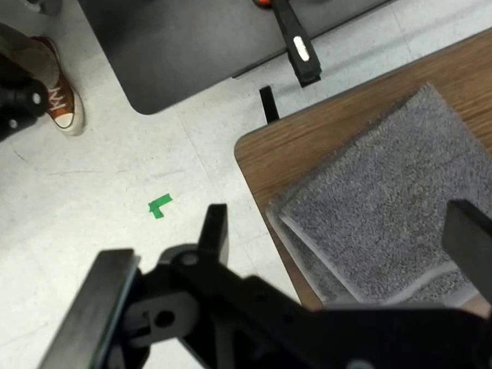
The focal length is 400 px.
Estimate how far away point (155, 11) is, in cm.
36.0
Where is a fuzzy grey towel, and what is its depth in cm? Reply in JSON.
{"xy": [361, 211], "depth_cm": 36.1}
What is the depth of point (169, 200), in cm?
118.1
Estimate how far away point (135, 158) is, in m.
1.164
